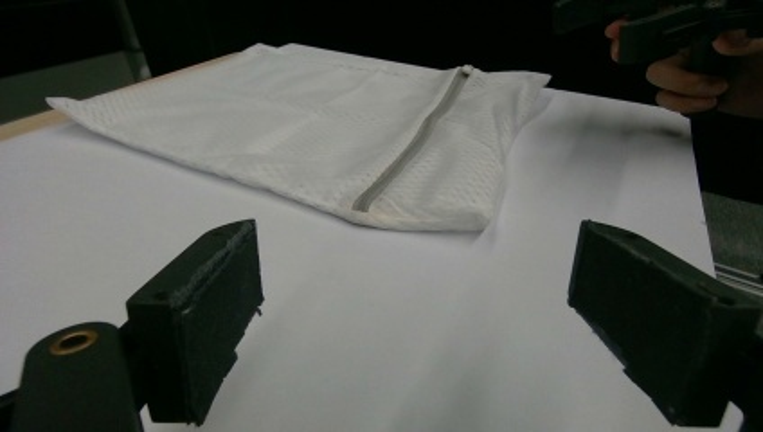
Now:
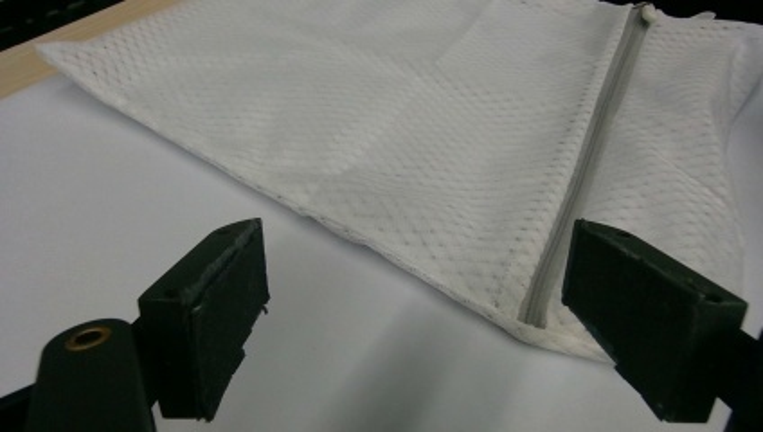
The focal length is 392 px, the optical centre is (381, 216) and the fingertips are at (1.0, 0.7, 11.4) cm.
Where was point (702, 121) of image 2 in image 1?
[491, 117]
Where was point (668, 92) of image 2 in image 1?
[474, 105]
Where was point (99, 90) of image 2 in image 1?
[88, 123]
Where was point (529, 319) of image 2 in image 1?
[360, 208]
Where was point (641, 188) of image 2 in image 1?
[444, 147]
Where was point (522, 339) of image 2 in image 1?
[354, 221]
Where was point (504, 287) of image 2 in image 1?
[346, 196]
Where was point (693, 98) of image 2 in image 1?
[489, 107]
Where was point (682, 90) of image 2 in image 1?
[482, 103]
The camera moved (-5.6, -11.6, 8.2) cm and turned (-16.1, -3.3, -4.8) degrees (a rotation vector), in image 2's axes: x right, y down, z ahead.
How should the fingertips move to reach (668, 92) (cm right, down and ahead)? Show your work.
In image 1: (474, 105)
Lens distortion: small
With the camera's turn undone = (474, 105) rotated by (16.1, 3.3, 4.8) degrees = (528, -20)
Shift in x = 528 - 668 = -140 px
Pixels from centre = 528 - 381 = 147 px
Depth = (focal length * move right - pixels from centre * move ahead) / shift = (392 * (-5.6) - 147 * 8.2) / (-140) = (-2195.2 - 1205.4) / (-140) = -3400.6 / (-140) = 24.3 cm
Right of the camera ≈ 18.0 cm
Down from the camera ≈ -7.8 cm
Offset = (right, down, depth) - fingertips = (18.0, -7.8, 24.3) - (1.0, 0.7, 11.4) = (17.0, -8.5, 12.9) cm
Would closing now pinch that exact spot? no
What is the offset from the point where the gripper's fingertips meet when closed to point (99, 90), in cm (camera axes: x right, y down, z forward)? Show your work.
In image 1: (88, 123)
Lens distortion: small
With the camera's turn undone = (88, 123) rotated by (16.1, 3.3, 4.8) degrees = (103, -25)
Shift in y = -25 - 90 = -115 px
Pixels from centre = -25 - 216 = -241 px
Depth = (focal length * move down - pixels from centre * move ahead) / shift = (392 * (-11.6) - (-241) * 8.2) / (-115) = (-4547.2 - (-1976.2)) / (-115) = -2571 / (-115) = 22.4 cm
Right of the camera ≈ -16.3 cm
Down from the camera ≈ -7.2 cm
Offset = (right, down, depth) - fingertips = (-16.3, -7.2, 22.4) - (1.0, 0.7, 11.4) = (-17.3, -7.9, 11.0) cm
Would closing now pinch that exact spot? no
